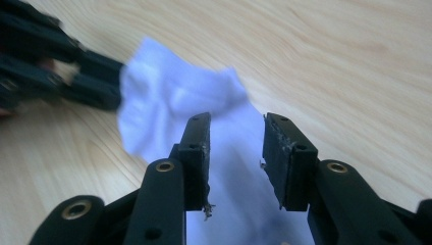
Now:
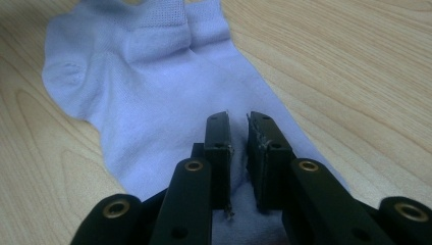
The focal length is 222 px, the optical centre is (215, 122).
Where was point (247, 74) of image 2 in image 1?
hidden
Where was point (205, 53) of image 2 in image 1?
[240, 113]
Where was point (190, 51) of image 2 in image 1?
[227, 112]
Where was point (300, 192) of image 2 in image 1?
on the gripper
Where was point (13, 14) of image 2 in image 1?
hidden
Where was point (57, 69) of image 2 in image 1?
[121, 127]
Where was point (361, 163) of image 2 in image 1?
hidden
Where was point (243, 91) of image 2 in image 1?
hidden
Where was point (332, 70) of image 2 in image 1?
[351, 130]
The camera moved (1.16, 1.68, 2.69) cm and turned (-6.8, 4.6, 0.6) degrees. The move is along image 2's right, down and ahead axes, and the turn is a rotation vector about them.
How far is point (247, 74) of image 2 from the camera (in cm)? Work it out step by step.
Same point in image 1: hidden, so can't triangulate
Depth by eye ≈ 12.3 cm
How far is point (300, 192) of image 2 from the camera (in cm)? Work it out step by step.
Same point in image 1: it moves with the camera, so can't triangulate
Depth by eye ≈ 5.9 cm
